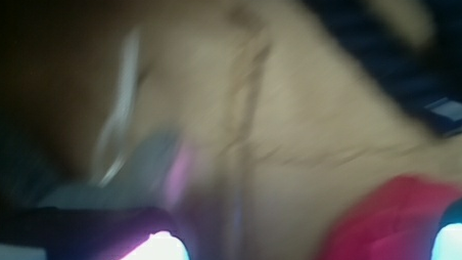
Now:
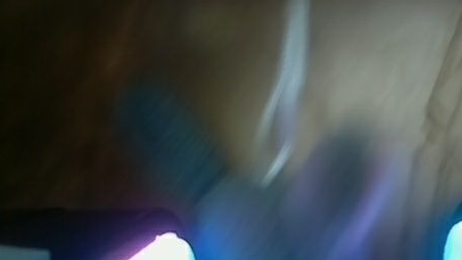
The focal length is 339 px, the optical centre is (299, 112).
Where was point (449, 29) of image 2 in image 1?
[232, 54]
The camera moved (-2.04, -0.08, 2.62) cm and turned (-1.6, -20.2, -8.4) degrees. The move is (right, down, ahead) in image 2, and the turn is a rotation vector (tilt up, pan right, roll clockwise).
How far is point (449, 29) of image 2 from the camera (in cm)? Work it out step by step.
In image 1: (232, 54)
Lens distortion: small
Corrected for the turn = (232, 54) rotated by (1.6, 20.2, 8.4) degrees = (362, 44)
Disparity in x = 362 - 449 = -87 px
Pixels from centre = 362 - 299 = 63 px
Depth = (focal length × move right - pixels from centre × move ahead) / disparity = (339 × (-2.04) - 63 × 2.62) / (-87) = (-691.56 - 165.06) / (-87) = -856.62 / (-87) = 9.8 cm
